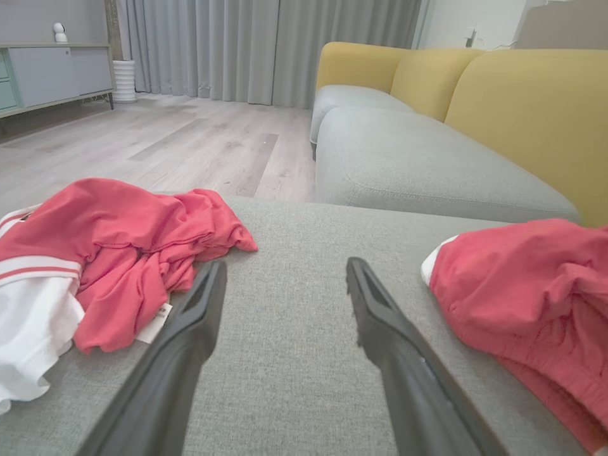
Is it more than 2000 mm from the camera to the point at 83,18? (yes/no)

Yes

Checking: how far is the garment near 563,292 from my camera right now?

183 mm

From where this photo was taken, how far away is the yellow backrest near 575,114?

823 mm

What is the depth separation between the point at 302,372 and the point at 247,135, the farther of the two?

2051 mm

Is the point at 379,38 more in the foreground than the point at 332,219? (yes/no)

No

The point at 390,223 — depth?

429 mm

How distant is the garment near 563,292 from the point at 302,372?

168 mm

